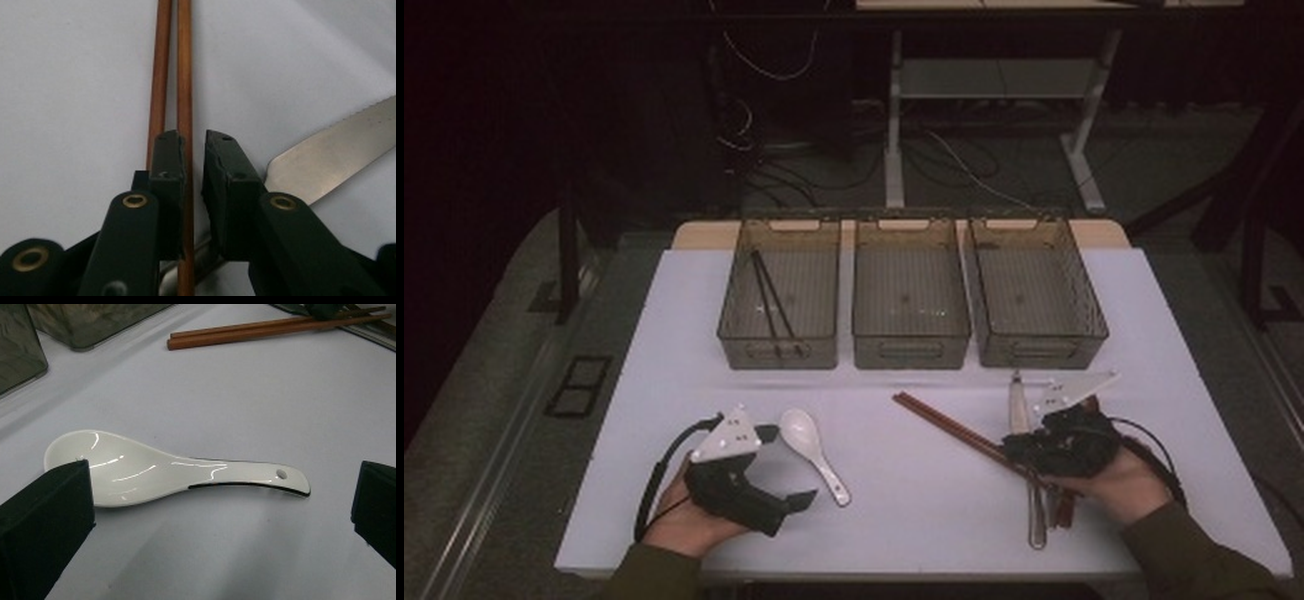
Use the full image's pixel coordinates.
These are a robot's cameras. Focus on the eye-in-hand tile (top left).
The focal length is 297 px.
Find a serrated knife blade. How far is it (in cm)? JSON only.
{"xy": [362, 138], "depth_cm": 11.2}
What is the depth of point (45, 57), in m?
0.149
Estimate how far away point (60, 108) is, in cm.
13.7
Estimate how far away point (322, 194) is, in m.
0.107
